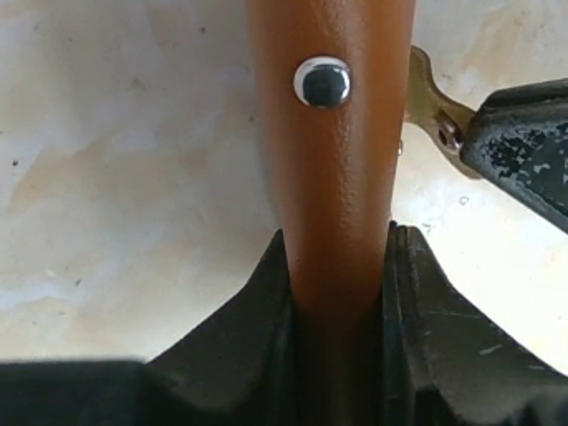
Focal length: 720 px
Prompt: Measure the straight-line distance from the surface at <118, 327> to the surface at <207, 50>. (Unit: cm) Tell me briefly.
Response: ~6.4 cm

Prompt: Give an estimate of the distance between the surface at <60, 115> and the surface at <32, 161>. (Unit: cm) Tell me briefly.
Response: About 1.0 cm apart.

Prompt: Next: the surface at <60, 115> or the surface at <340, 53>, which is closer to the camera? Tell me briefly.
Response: Closer: the surface at <340, 53>

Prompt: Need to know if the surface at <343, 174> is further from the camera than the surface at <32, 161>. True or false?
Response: false

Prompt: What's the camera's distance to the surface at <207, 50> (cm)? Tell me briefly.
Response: That's 14.9 cm.

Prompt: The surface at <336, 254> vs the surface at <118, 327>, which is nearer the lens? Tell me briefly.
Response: Pretty sure it's the surface at <336, 254>.

